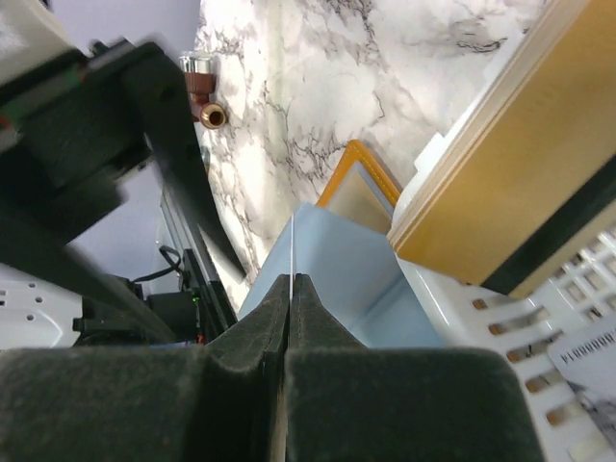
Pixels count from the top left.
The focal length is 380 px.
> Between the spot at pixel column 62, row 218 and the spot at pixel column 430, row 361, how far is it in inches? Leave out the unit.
6.1
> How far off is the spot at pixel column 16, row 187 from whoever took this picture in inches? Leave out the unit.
5.0
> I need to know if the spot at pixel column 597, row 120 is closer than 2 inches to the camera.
no
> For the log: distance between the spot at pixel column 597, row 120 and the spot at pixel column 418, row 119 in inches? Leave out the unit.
3.8
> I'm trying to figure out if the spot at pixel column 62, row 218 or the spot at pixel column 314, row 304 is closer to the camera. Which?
spot at pixel column 314, row 304
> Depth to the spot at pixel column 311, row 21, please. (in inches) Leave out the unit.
10.4
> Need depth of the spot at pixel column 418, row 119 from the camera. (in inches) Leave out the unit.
7.3
